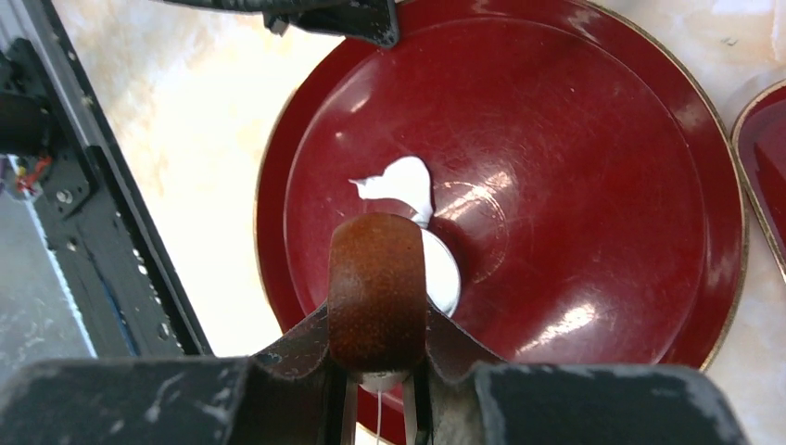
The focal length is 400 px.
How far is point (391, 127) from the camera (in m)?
0.282
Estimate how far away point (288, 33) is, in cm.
31.3
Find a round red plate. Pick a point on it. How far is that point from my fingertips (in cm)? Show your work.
Where the fingertips would meet: at (382, 280), depth ≈ 14.9 cm
Round red plate: at (555, 120), depth ≈ 24.2 cm
Ahead = object depth - fingertip depth = 24.2 - 14.9 = 9.3 cm
Right of the fingertips ≈ 10.2 cm
Down from the fingertips ≈ -8.4 cm
Straight-line distance = sqrt(ahead^2 + right^2 + down^2) = sqrt(9.3^2 + 10.2^2 + (-8.4)^2) = 16.2 cm
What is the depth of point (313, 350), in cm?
7.8
